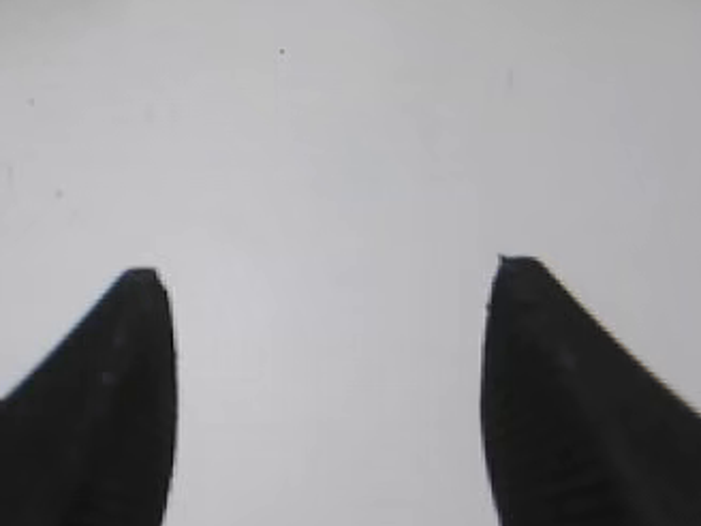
Depth of the counter at (364, 103) from the viewer?
0.432 m

Is distance camera to the spot at (3, 199) smaller than 0.3 m?
No

From the camera, how far is the spot at (56, 458)?
0.081 m

Straight-line distance, the counter at (364, 103) to the spot at (56, 458)?
0.360 m

